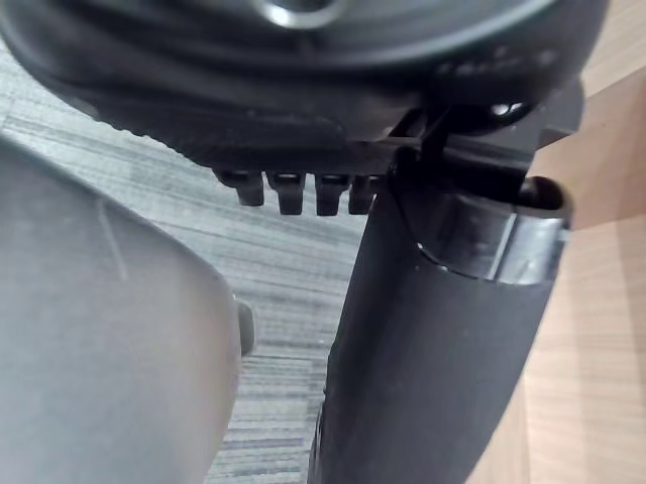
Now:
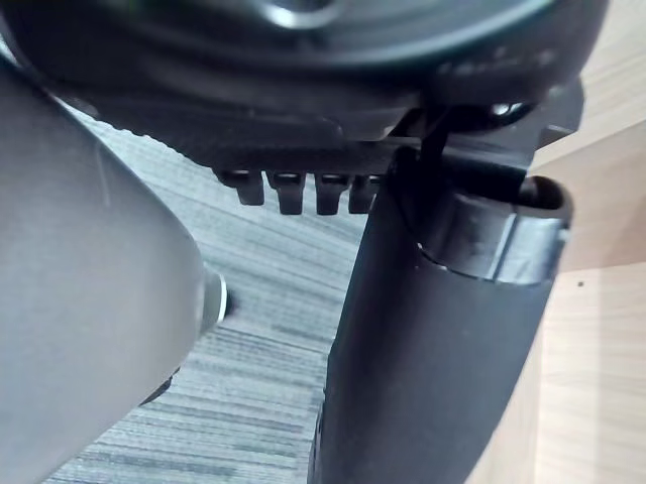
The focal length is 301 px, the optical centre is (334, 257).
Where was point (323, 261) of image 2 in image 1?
[300, 266]
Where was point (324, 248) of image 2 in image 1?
[299, 252]
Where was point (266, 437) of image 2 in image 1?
[266, 456]
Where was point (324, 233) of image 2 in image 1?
[297, 236]
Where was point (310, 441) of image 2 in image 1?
[312, 451]
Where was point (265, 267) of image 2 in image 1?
[240, 281]
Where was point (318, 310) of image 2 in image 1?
[302, 316]
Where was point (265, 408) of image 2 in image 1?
[261, 428]
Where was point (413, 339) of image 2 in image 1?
on the gripper
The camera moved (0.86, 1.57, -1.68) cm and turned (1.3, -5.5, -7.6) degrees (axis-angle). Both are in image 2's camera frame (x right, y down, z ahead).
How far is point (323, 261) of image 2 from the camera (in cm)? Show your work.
Same point in image 1: (300, 266)
Lens distortion: small
With the camera's turn undone = (300, 266) rotated by (-1.3, 5.5, 7.6) degrees = (328, 270)
Disparity in y = 270 - 261 = 9 px, too small to triangulate
Depth ≈ 56.8 cm
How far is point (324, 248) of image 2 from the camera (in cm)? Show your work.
Same point in image 1: (299, 252)
Lens distortion: small
With the camera's turn undone = (299, 252) rotated by (-1.3, 5.5, 7.6) degrees = (328, 256)
Disparity in y = 256 - 248 = 8 px, too small to triangulate
Depth ≈ 57.4 cm
